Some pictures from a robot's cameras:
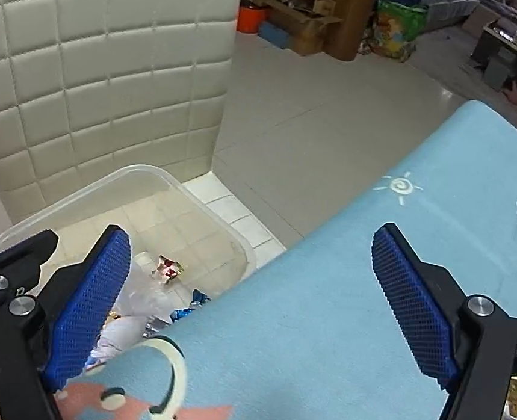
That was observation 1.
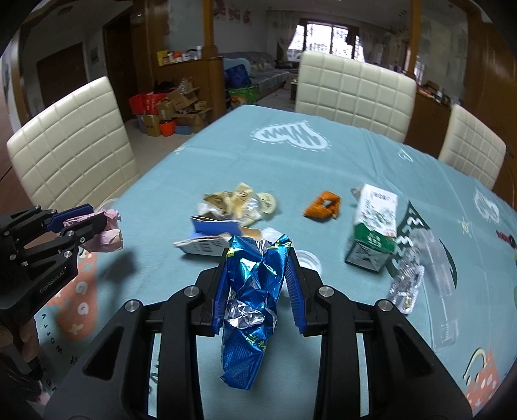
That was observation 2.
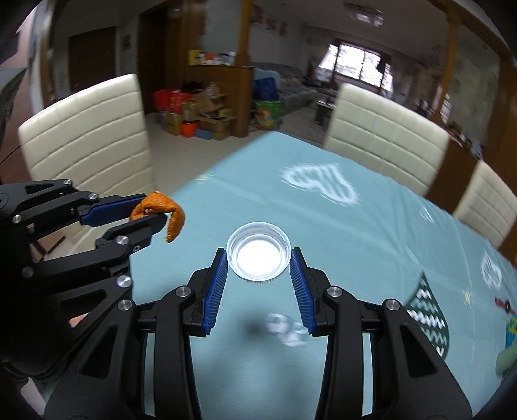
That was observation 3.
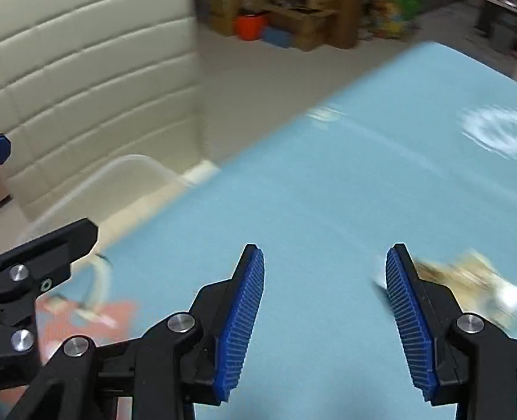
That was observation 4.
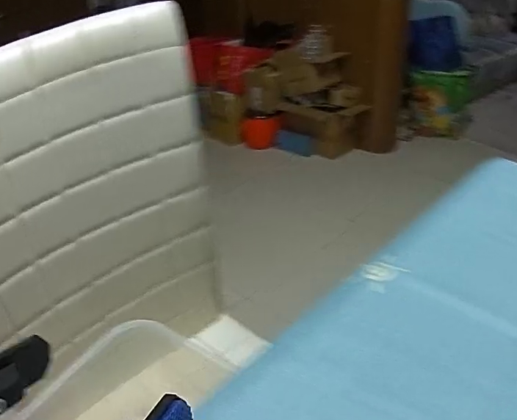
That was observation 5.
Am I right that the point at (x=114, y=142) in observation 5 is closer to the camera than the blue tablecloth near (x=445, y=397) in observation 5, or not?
No
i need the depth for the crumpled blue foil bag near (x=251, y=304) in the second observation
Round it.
9 cm
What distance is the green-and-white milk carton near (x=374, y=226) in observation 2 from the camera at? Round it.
19 cm
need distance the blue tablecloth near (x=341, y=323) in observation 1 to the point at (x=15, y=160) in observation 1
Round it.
43 cm
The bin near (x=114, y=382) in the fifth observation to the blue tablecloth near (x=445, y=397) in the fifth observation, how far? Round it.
43 cm
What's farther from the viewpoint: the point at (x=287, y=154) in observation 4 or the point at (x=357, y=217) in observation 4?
The point at (x=287, y=154) in observation 4
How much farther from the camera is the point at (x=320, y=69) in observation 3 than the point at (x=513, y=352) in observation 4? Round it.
437 cm
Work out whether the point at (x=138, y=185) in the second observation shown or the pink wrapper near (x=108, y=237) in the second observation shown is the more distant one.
The point at (x=138, y=185) in the second observation shown
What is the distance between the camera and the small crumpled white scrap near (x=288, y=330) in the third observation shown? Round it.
19 cm
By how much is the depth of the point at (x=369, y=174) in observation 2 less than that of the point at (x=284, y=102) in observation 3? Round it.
242 cm
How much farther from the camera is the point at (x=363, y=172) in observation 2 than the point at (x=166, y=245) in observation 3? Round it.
7 cm
